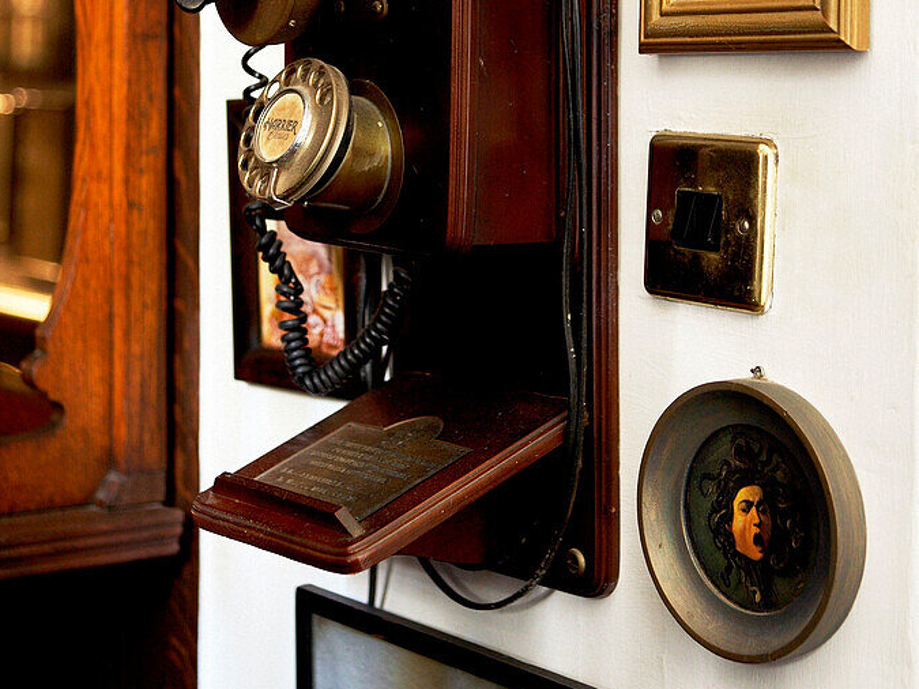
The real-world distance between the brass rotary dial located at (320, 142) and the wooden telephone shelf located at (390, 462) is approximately 0.17 m.
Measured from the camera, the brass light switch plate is 1.20 m away.
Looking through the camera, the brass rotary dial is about 1.20 m away.
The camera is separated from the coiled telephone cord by 1.37 m.
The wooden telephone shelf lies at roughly 1.23 m from the camera.
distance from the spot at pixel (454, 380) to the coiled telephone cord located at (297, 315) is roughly 0.11 m
